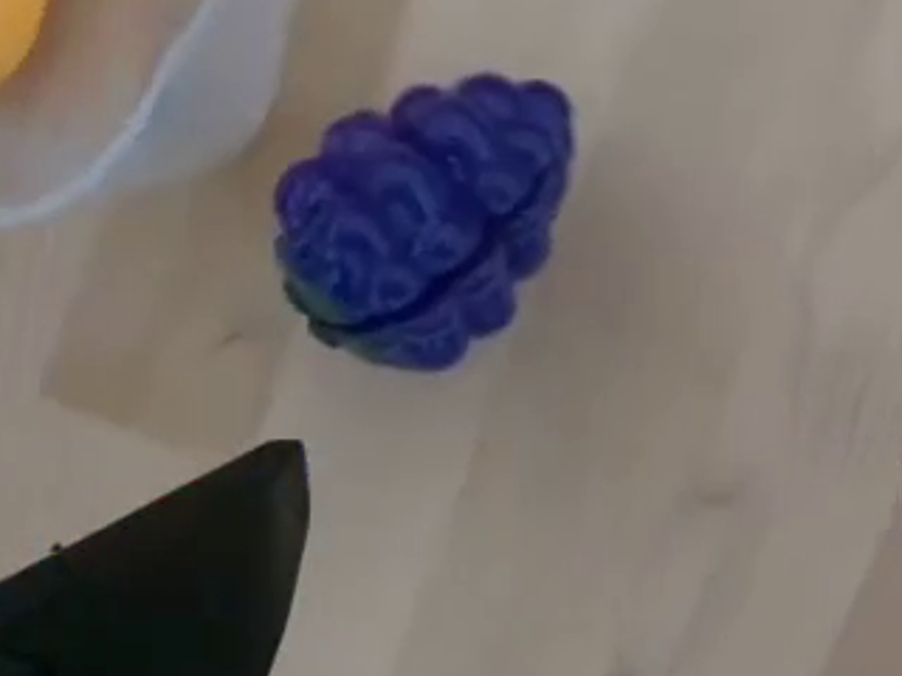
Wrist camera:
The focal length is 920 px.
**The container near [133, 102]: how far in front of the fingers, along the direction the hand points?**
10.5cm

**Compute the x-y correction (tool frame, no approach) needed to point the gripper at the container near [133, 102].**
left: 9.4cm, then up: 3.1cm

